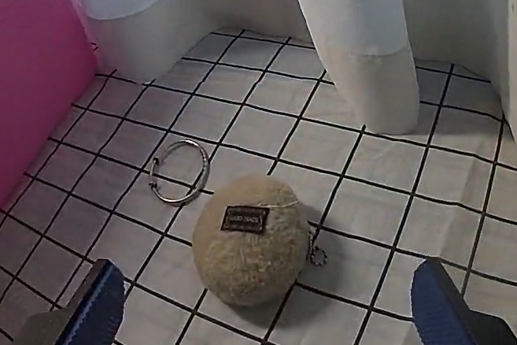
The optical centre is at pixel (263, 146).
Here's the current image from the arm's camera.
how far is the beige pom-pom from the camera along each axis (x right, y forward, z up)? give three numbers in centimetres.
(-1.1, 23.6, -5.7)
